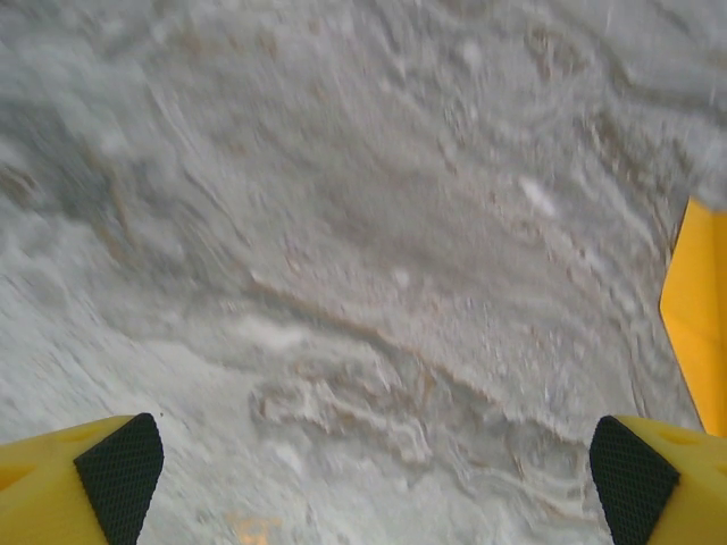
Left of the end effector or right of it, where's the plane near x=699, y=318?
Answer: right
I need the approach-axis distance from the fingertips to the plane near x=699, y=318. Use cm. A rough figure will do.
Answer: 20 centimeters
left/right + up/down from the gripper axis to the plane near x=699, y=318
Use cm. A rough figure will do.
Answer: right: 23 centimeters; down: 9 centimeters
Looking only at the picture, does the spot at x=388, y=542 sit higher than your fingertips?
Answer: no
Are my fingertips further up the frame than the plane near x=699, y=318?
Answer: no
